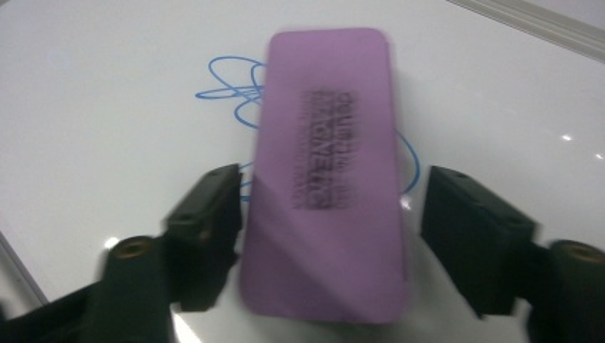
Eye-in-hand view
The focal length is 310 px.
width of the purple eraser in scene: 4.2 cm
the scribble @ (246,93) z distance from camera: 15.8 cm
real distance the purple eraser @ (324,259) to the scribble @ (246,93): 10.3 cm
